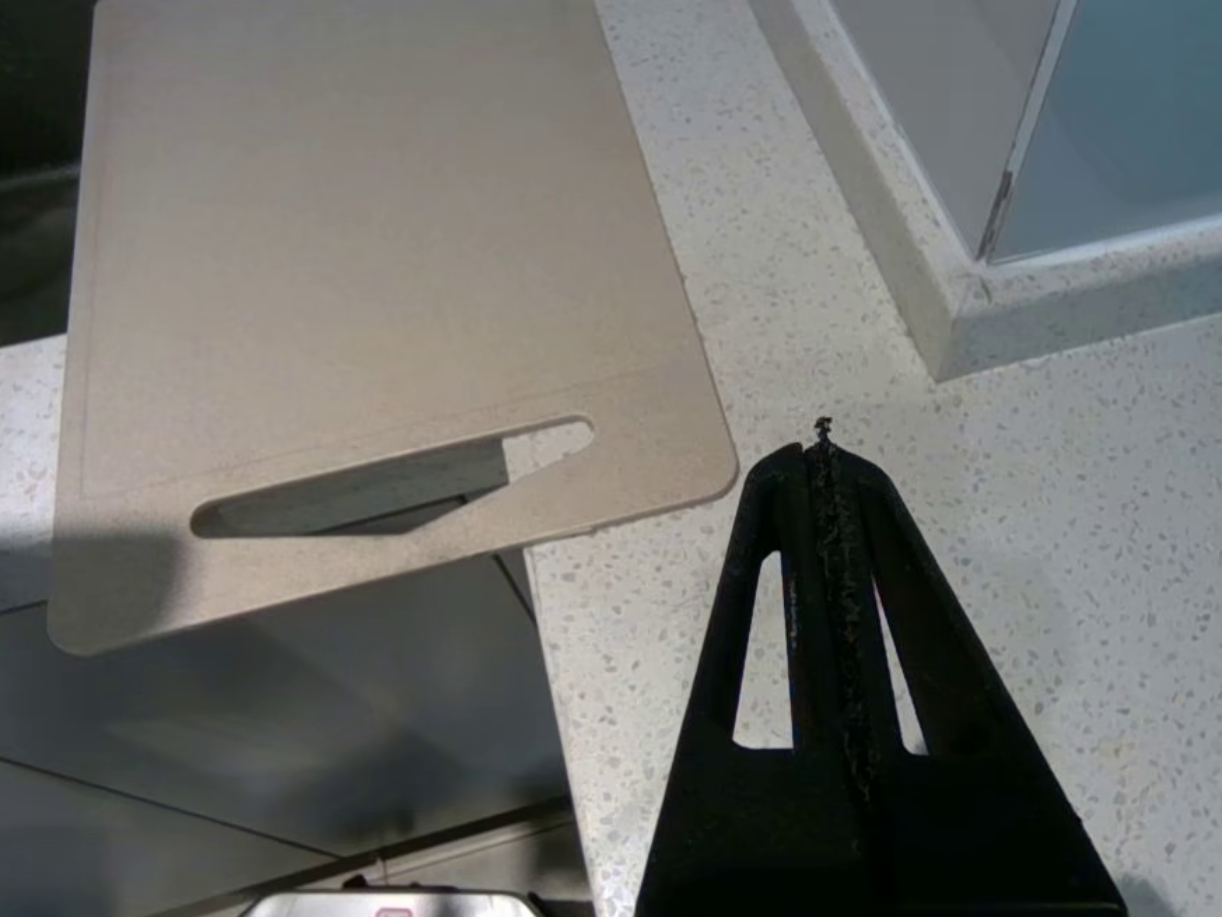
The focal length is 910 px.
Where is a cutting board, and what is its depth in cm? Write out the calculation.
Pixel: (381, 284)
Edge pixels: (70, 333), (651, 190)
Size in the image = √((651 − 70)² + (333 − 190)²) = 598 px
Real size ≈ 24.9 cm
Depth = focal length × real size ÷ size in the image = 910 × 24.9 ÷ 598 = 37.9 cm
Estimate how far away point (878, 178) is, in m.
0.354
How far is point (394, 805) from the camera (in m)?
0.814
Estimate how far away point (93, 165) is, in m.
0.416
